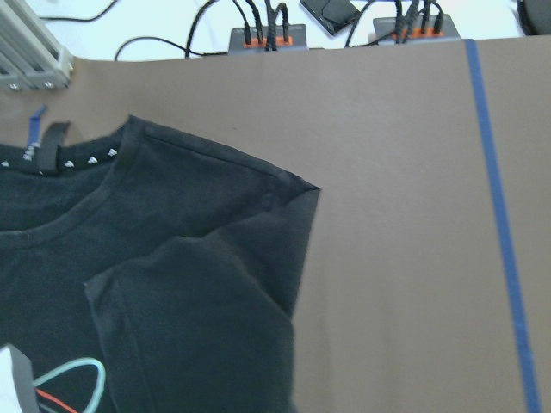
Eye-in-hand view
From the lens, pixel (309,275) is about 12.2 inches away.
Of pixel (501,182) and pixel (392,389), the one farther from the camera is pixel (501,182).
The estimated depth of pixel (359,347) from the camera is 11.5 inches.
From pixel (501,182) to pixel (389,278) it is 4.9 inches.
